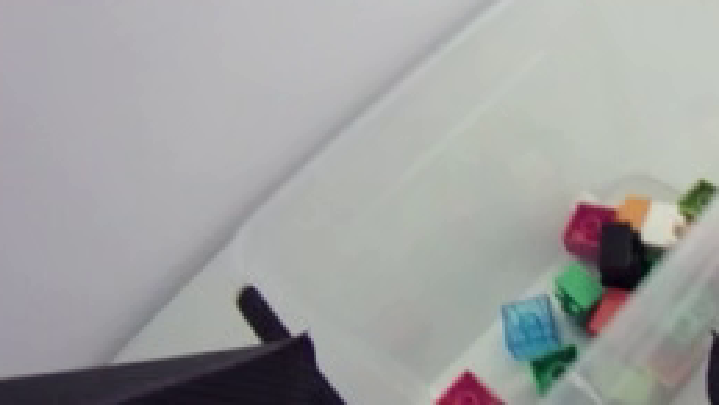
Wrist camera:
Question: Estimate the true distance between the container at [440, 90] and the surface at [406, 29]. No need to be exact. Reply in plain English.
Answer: In the real scene, the container at [440, 90] and the surface at [406, 29] are separated by 0.33 m, point to point.

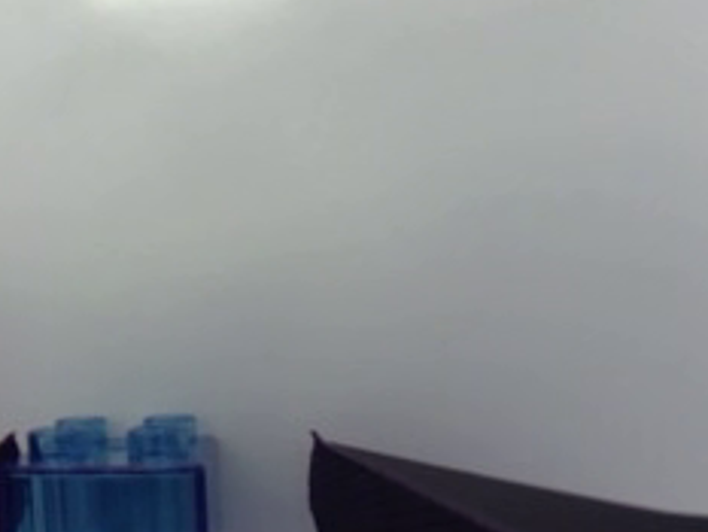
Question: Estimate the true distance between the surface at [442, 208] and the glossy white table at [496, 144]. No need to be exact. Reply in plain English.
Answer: In the real scene, the surface at [442, 208] and the glossy white table at [496, 144] are separated by 0.02 m, point to point.

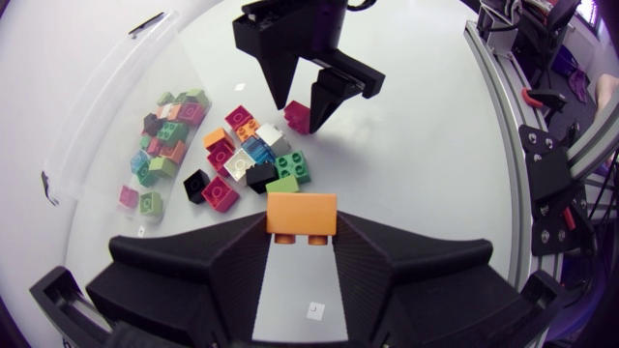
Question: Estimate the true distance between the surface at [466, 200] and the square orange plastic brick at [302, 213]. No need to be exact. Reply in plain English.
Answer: In the real scene, the surface at [466, 200] and the square orange plastic brick at [302, 213] are separated by 0.21 m, point to point.

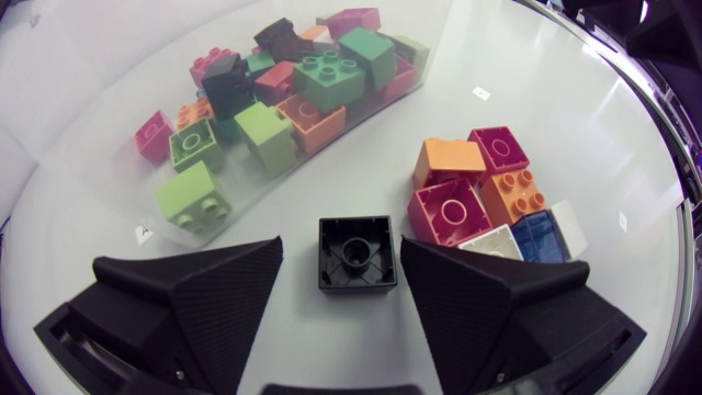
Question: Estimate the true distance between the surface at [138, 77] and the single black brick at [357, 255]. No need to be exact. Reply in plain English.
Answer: In the real scene, the surface at [138, 77] and the single black brick at [357, 255] are separated by 0.11 m, point to point.

